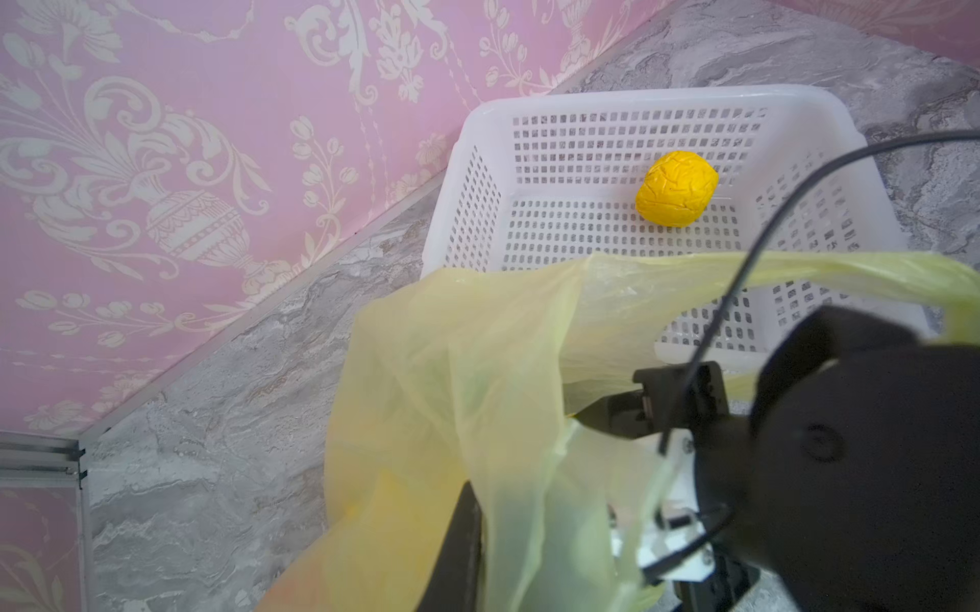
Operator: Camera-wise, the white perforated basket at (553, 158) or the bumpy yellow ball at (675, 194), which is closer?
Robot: The bumpy yellow ball.
